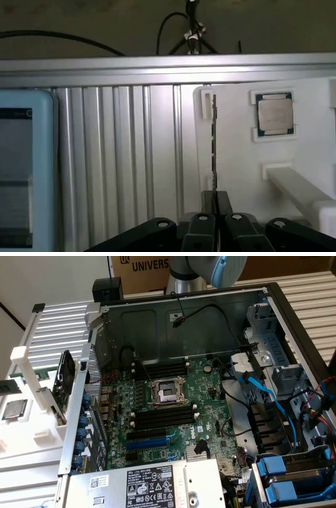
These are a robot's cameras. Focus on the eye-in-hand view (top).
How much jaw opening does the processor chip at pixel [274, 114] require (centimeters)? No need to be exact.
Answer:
Looks like 4 centimeters.
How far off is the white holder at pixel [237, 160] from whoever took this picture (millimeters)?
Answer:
The depth is 312 millimeters.
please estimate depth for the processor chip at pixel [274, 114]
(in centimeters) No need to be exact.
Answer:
The camera is 30 centimeters from the processor chip at pixel [274, 114].
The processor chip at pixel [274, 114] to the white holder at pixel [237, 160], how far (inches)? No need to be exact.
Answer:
~3 inches
